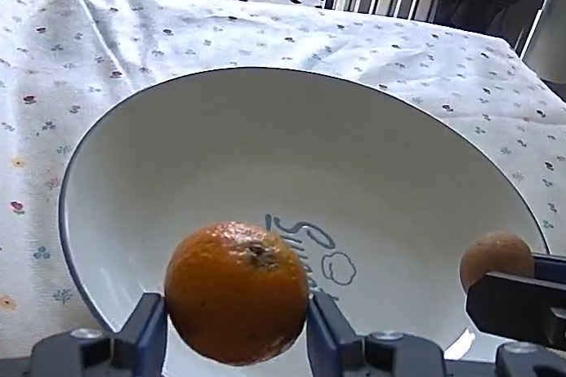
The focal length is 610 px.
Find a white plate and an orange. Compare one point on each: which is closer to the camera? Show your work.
White plate: pixel (371, 188), depth: about 30.1 cm
Orange: pixel (235, 284), depth: about 13.6 cm
Comparison: 13.6 < 30.1
Closer: orange
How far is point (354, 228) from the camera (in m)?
0.284
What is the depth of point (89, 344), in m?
0.103
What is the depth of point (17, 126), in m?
0.309
